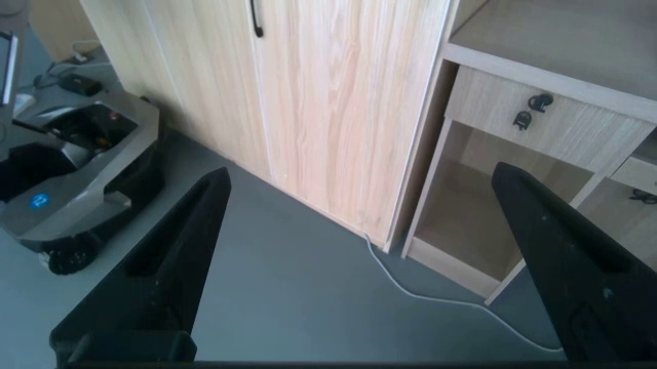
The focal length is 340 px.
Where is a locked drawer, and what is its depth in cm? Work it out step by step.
Location: (589, 136)
Edges: (539, 151), (557, 95)
Size in pixels = sqrt((557 - 539)^2 + (151 - 95)^2) = 59 px
Physical size ≈ 10.1 cm
Depth = focal length * physical size / size in pixels = 340 * 10.1 / 59 = 58.2 cm
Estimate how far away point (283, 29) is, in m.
0.725
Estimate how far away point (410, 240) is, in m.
0.984
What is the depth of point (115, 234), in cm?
106.9
